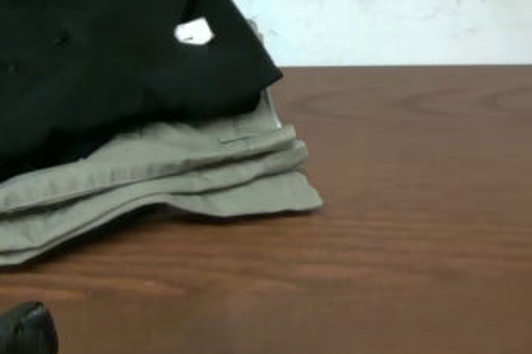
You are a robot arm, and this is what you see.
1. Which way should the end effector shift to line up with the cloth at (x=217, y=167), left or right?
left
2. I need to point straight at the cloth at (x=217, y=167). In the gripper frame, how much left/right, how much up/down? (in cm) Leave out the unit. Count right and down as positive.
-5.7, 10.0
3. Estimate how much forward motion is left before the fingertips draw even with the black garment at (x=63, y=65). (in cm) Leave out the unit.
25.3
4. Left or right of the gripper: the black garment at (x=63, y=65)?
left
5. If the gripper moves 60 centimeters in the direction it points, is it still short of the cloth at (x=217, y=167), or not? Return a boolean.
false
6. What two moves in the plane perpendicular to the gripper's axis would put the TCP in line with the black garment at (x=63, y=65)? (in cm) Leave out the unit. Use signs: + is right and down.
-15.5, 2.8
